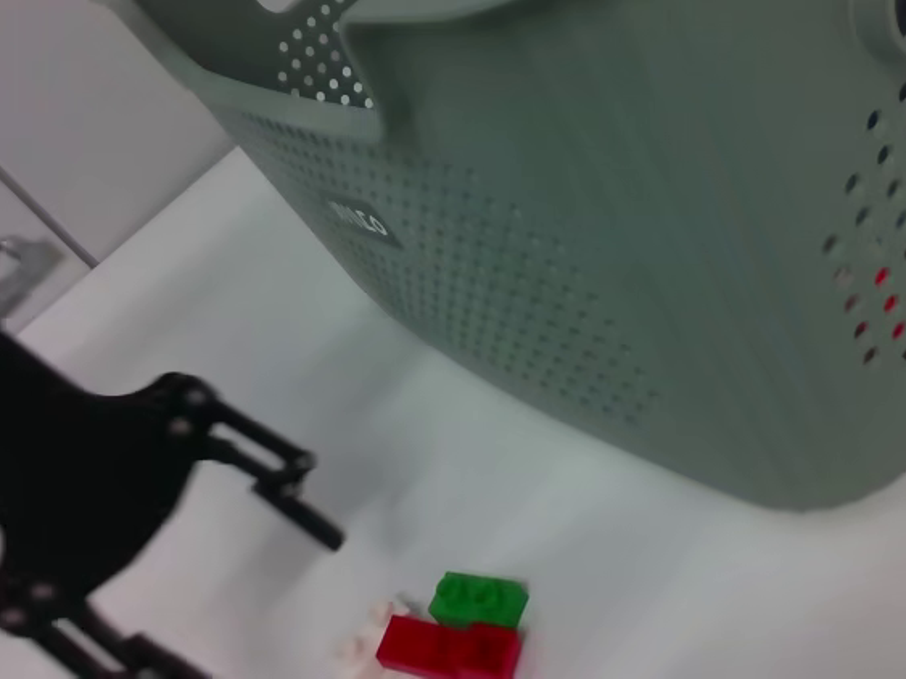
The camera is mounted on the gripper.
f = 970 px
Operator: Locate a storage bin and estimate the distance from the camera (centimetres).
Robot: (625,230), 22.1 centimeters
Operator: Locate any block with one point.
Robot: (461,623)
